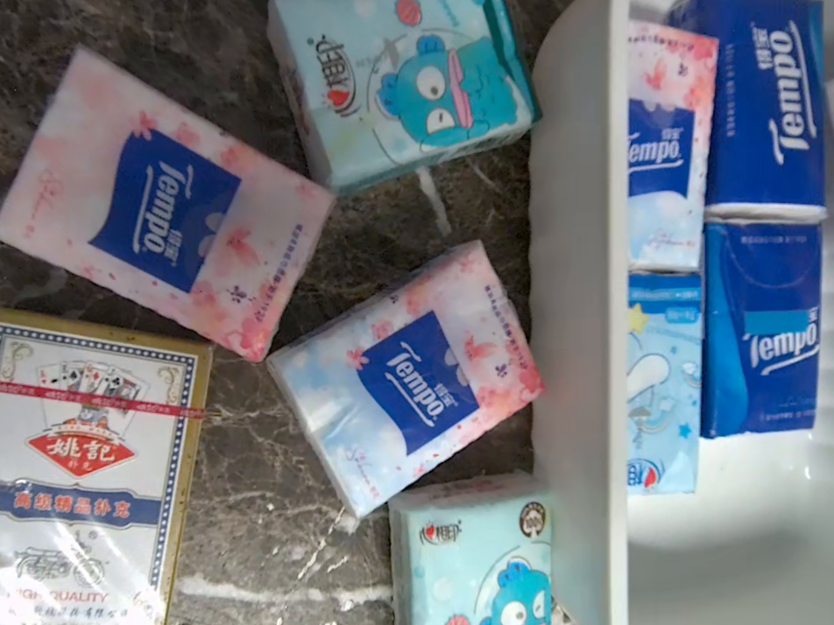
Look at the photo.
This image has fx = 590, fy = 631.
required jaw opening for the pink Tempo pack at pixel (x=146, y=200): 48 mm.
the white storage box at pixel (x=818, y=572) distance from viewpoint: 241 mm.
camera range to the pink Tempo pack at pixel (x=146, y=200): 153 mm.
estimated depth of the playing-card box at pixel (x=82, y=411): 162 mm.
